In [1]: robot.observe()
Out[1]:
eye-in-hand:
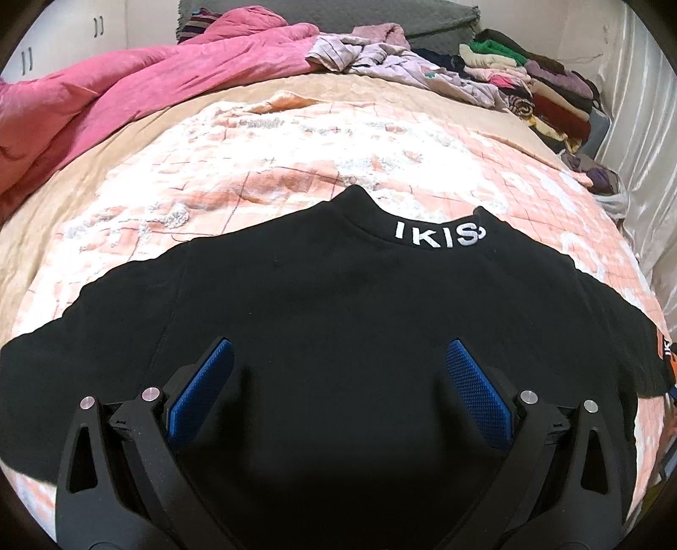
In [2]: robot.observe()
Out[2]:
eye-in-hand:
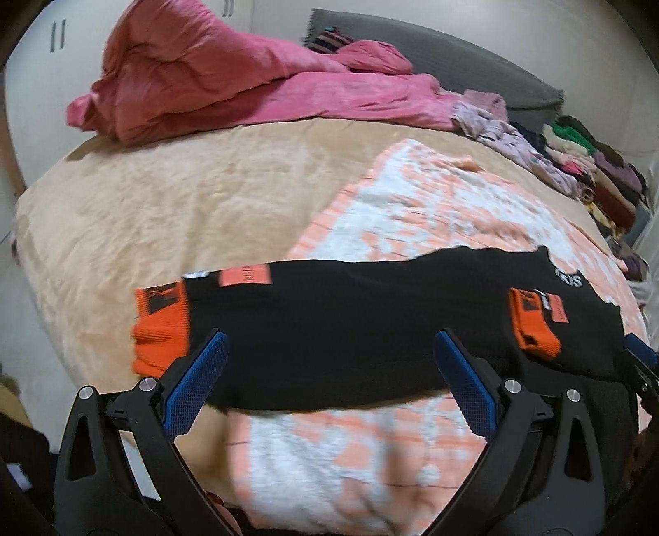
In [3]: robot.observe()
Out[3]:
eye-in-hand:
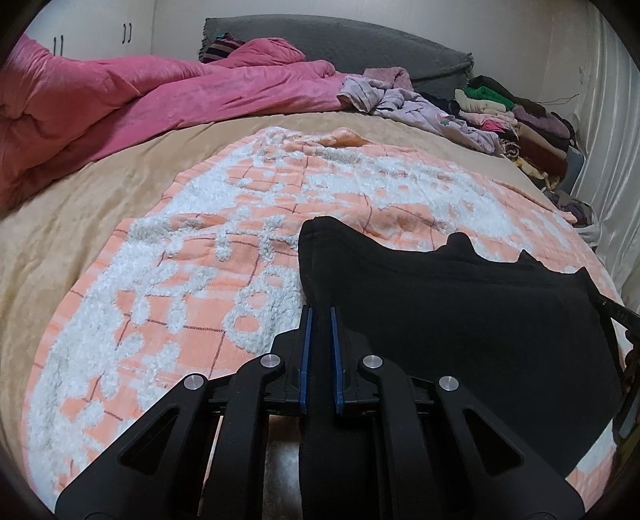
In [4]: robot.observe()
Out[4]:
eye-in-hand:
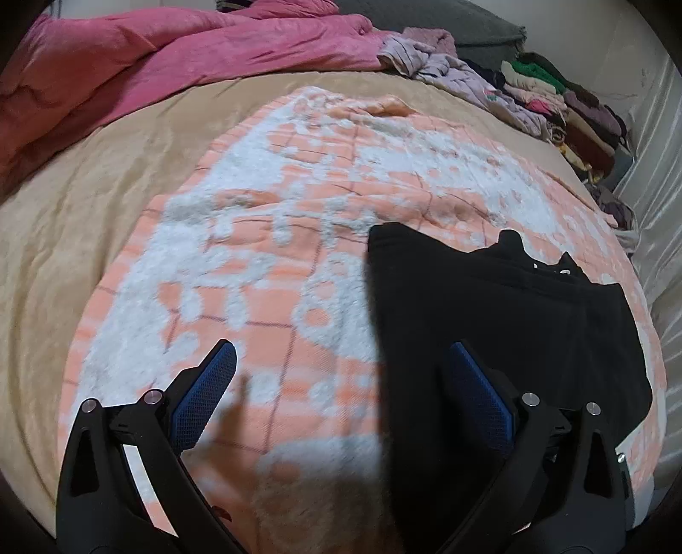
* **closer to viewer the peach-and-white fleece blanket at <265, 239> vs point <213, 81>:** The peach-and-white fleece blanket at <265, 239>
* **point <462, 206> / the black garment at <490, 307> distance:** 12.2 centimetres
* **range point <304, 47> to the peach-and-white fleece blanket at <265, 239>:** 62.6 centimetres
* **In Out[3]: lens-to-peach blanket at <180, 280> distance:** 16.0 centimetres
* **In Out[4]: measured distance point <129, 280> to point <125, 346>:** 5.1 centimetres
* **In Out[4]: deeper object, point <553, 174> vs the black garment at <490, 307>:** Point <553, 174>
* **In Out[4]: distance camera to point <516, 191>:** 32.2 centimetres
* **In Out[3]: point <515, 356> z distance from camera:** 12.8 centimetres
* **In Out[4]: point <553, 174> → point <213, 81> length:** 84.5 centimetres
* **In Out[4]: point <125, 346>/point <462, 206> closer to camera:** Point <125, 346>
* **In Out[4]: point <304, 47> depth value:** 48.2 centimetres
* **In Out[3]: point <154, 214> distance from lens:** 20.6 centimetres
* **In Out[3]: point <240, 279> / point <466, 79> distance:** 219.3 centimetres
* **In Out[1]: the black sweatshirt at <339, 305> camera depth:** 15.0 centimetres
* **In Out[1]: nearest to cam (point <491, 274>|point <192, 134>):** Point <491, 274>
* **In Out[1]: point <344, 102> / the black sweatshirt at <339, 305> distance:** 43.0 centimetres
